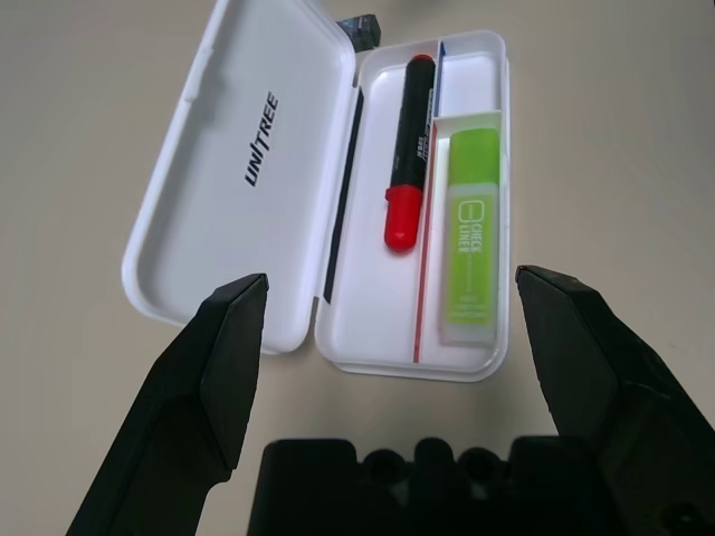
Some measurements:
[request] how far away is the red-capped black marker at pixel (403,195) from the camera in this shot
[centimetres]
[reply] Estimated at 22 centimetres.
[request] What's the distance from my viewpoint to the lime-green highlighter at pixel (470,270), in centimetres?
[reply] Depth: 20 centimetres.
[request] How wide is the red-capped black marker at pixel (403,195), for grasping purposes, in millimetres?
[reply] I'd estimate 17 millimetres.
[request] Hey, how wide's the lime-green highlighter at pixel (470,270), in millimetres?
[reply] Roughly 24 millimetres.
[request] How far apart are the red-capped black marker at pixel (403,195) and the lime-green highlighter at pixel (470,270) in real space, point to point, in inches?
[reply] About 2 inches.
